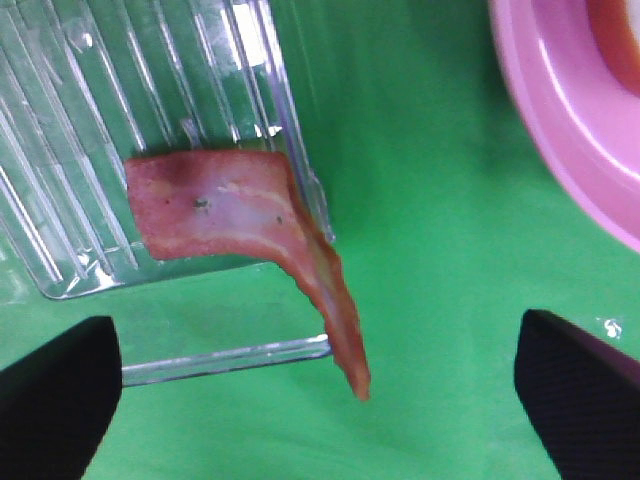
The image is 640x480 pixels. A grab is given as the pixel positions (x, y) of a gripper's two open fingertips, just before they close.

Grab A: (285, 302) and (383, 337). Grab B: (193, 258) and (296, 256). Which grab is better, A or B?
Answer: A

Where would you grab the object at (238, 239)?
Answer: [[119, 254], [370, 260]]

